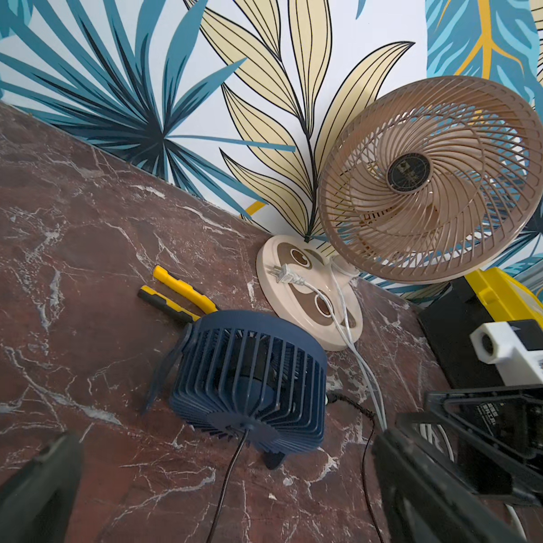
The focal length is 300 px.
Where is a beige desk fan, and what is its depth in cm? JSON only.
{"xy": [434, 172], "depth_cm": 35.3}
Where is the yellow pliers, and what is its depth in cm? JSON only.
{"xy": [180, 287], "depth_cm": 38.2}
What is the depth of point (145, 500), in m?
0.246
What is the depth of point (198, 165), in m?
0.539
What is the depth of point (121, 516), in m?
0.232
